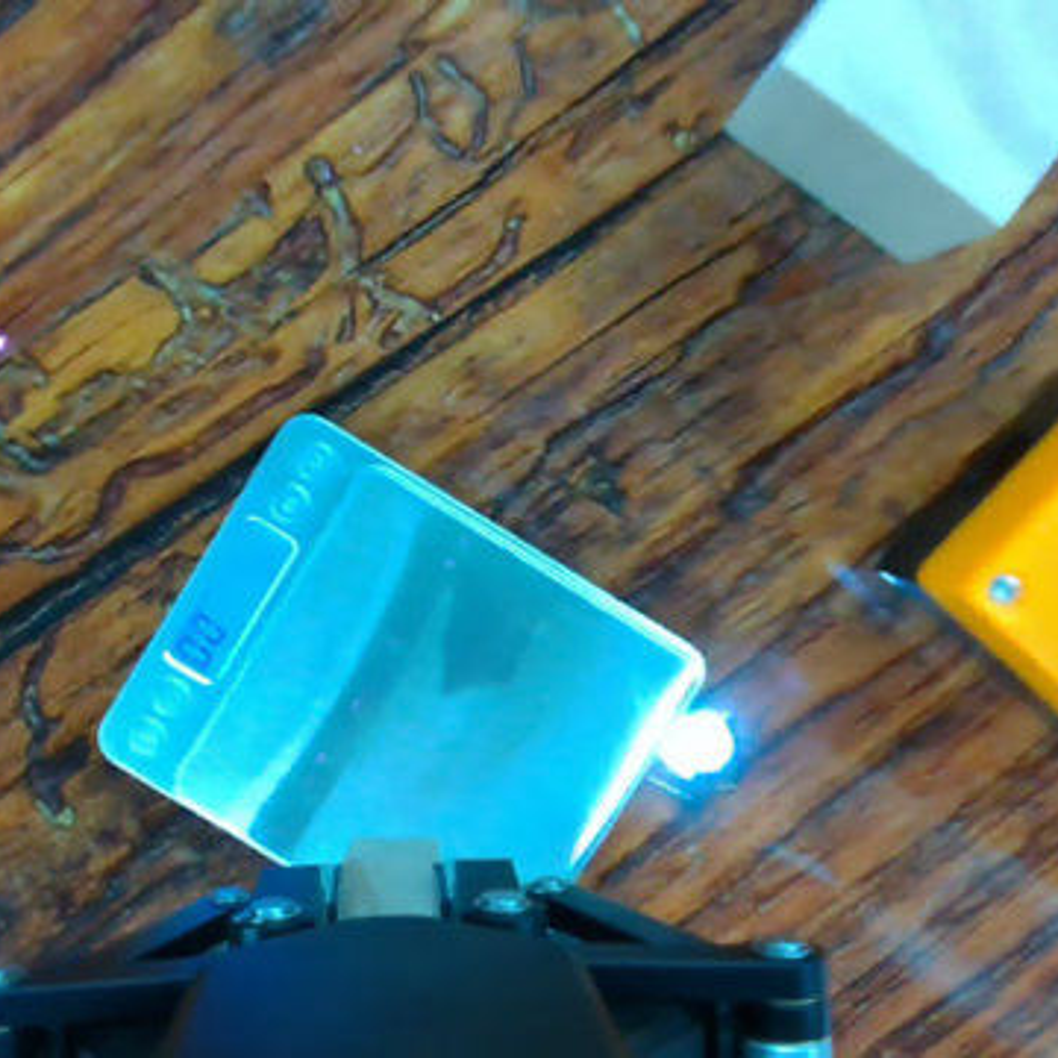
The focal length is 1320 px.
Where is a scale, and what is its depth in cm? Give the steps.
Position in the image: (395, 686)
Edge pixels: (194, 576), (606, 827)
Size in pixels = sqrt((606 - 194)^2 + (827 - 576)^2) = 482 px
Actual size ≈ 12.3 cm
Depth = focal length * actual size / size in pixels = 1320 * 12.3 / 482 = 33.7 cm
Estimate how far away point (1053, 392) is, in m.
0.334
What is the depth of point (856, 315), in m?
0.334
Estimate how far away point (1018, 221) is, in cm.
33.1
